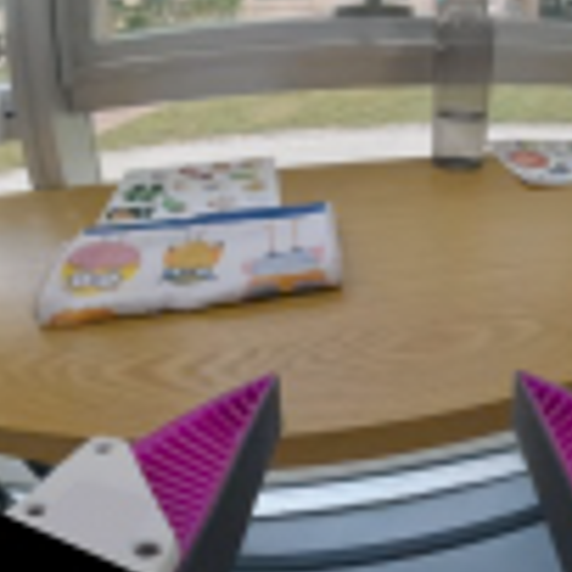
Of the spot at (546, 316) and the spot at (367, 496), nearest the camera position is the spot at (546, 316).
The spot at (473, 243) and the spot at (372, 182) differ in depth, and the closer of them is the spot at (473, 243).
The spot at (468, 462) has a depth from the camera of 35.4 in.
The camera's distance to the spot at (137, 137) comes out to 29.5 in.
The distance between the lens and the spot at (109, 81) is 24.5 in.
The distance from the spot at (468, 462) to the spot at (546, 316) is 26.1 in.
